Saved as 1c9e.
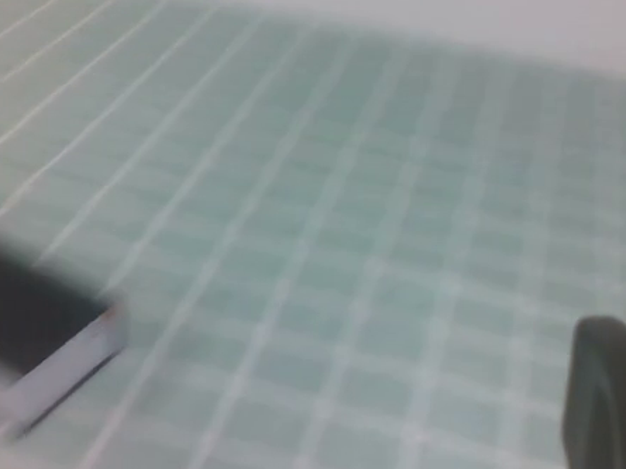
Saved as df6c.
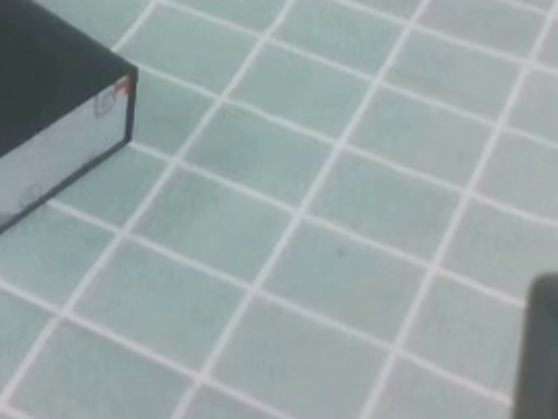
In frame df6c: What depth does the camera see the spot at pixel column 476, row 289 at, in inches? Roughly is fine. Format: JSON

{"value_in": 17}

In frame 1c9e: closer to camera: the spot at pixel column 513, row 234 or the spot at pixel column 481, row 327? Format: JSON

{"value": "spot at pixel column 481, row 327"}

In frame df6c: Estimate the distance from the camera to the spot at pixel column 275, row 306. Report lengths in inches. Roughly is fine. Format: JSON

{"value_in": 16}

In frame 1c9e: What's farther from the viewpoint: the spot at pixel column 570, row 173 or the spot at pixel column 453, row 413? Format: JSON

{"value": "spot at pixel column 570, row 173"}

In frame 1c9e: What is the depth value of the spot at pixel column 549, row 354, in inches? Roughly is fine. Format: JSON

{"value_in": 19}

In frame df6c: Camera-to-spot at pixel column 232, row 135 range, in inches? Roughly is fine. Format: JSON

{"value_in": 18}

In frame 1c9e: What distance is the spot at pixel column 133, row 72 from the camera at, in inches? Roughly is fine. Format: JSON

{"value_in": 29}

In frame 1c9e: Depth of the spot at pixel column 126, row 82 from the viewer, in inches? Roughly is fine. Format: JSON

{"value_in": 28}

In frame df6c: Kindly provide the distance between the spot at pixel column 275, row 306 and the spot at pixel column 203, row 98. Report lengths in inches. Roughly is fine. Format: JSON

{"value_in": 4}

